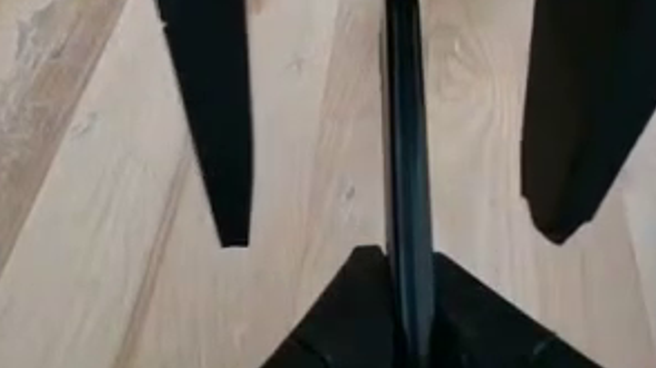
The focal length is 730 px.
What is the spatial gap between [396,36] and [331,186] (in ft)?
0.631

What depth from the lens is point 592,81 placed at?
0.345 feet

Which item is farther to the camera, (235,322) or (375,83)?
(375,83)

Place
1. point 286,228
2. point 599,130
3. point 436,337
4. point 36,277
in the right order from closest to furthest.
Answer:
point 436,337, point 599,130, point 36,277, point 286,228

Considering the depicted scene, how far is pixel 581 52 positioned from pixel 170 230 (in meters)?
0.175

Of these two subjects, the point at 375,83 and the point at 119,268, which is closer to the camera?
the point at 119,268

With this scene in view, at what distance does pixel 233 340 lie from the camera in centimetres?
23.5

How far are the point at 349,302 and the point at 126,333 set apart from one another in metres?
0.159

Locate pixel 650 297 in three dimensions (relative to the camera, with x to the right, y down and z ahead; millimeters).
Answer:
(131, 46, 296)

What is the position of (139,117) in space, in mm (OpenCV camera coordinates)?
(-73, -26, 279)

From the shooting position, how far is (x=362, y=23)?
13.86 inches

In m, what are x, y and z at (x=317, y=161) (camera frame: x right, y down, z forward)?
(-0.004, -0.009, 0.290)

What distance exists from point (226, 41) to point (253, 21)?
0.245m

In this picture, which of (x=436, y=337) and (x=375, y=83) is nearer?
(x=436, y=337)

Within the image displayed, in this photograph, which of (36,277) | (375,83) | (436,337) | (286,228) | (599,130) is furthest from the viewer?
(375,83)

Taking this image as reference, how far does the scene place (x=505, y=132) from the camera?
0.332 metres

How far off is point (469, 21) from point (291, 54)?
0.359 ft

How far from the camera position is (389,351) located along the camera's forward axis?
0.239 ft

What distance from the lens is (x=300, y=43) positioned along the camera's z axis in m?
0.330

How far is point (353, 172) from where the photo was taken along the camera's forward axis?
29.2 cm

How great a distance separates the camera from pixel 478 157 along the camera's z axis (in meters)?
0.318

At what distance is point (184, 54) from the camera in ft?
0.304

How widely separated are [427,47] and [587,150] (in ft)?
0.838
